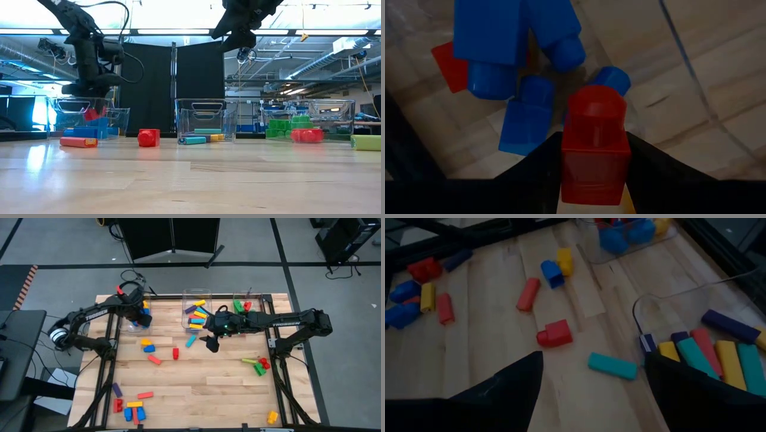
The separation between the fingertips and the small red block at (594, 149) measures 2.7cm.
